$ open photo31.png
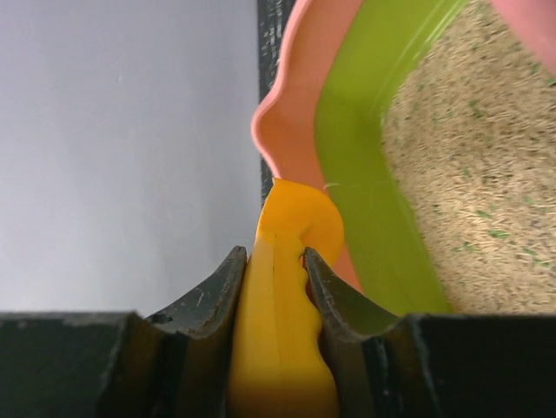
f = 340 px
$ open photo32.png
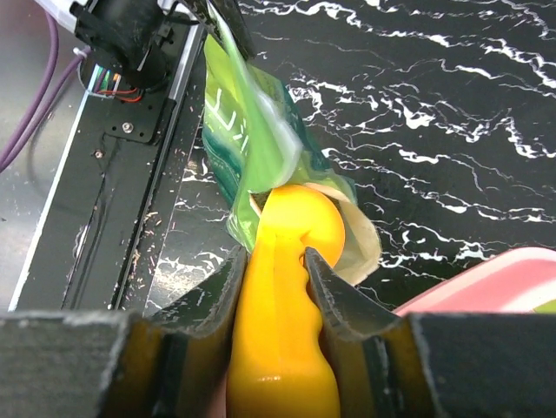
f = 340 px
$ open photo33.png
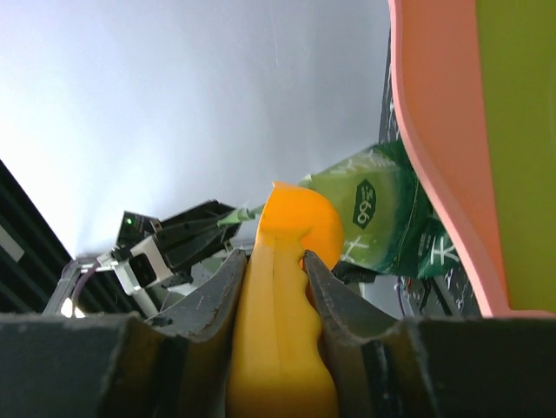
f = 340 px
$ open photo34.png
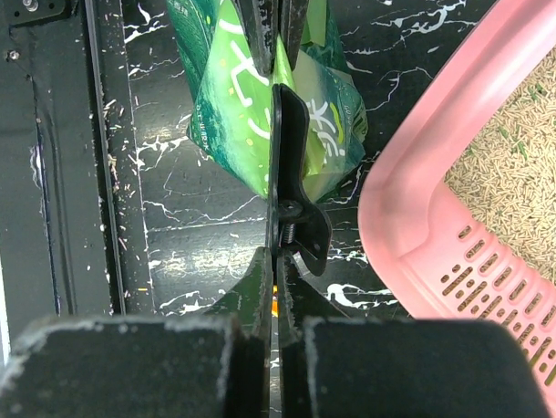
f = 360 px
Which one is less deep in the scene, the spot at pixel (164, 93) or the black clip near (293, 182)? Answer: the black clip near (293, 182)
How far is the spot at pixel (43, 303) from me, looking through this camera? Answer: approximately 0.363 m
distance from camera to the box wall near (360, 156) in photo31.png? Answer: approximately 0.378 m
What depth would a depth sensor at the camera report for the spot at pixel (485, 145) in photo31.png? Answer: approximately 0.261 m
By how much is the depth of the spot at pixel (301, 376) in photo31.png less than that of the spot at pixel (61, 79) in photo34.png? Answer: 0.293 m
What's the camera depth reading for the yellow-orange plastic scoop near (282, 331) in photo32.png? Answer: approximately 0.084 m
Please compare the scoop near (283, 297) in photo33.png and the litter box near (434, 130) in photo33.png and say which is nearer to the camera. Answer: the scoop
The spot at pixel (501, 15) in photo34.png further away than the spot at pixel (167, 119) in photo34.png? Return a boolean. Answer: false
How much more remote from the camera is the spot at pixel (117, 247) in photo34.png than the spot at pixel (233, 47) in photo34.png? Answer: approximately 0.198 m
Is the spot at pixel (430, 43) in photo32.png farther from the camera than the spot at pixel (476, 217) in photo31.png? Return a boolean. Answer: true
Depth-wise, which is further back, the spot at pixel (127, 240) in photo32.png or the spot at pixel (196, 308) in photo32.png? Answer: the spot at pixel (127, 240) in photo32.png
